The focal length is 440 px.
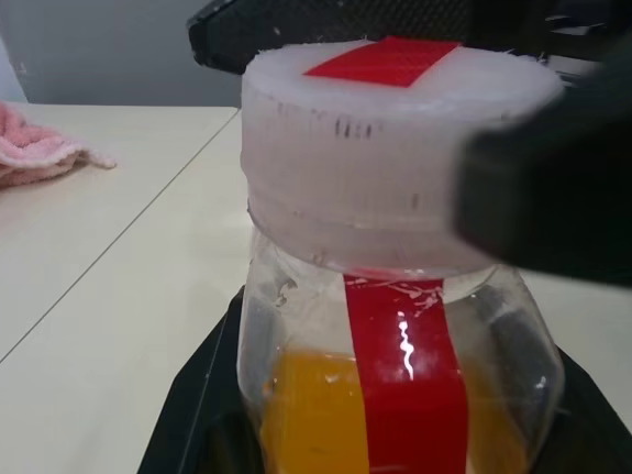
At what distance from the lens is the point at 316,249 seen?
0.201 ft

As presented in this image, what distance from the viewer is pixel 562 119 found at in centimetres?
5.2

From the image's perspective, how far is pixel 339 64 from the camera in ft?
0.210

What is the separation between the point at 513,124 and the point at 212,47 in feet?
0.175

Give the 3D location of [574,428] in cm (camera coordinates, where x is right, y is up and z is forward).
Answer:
(3.7, -2.8, 6.1)

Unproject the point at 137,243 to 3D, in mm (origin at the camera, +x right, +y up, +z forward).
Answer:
(-150, -6, 371)

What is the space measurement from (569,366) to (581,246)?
2.5 cm

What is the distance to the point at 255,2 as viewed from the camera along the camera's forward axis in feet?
0.249

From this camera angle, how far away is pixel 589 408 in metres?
0.063

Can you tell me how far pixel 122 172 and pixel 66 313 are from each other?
23.1cm

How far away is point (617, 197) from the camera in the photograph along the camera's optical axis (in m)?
0.052

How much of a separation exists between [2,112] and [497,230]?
0.636 m

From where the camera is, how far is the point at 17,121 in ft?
1.754

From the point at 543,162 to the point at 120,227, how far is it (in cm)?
39.9

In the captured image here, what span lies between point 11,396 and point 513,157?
29.5 centimetres

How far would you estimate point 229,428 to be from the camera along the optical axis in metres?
0.060

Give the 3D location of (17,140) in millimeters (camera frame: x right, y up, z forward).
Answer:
(-346, 112, 513)

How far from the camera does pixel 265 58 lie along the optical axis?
0.067m
